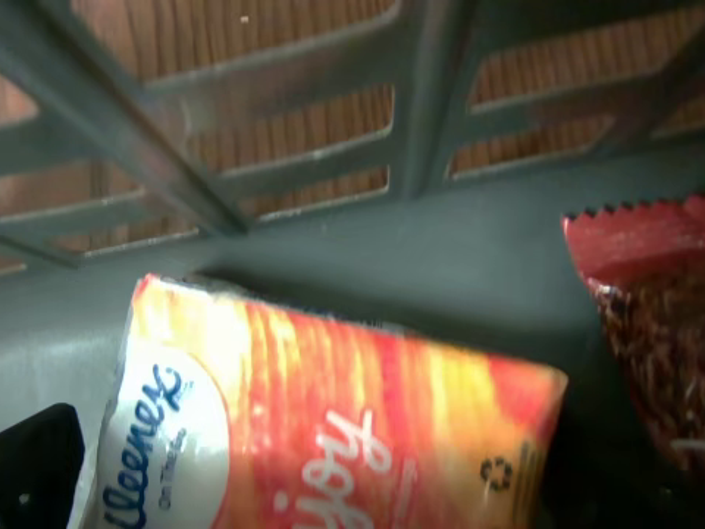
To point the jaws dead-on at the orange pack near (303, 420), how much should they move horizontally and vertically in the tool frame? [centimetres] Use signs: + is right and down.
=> [0.1, -1.8]
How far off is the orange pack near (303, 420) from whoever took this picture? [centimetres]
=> 7.4
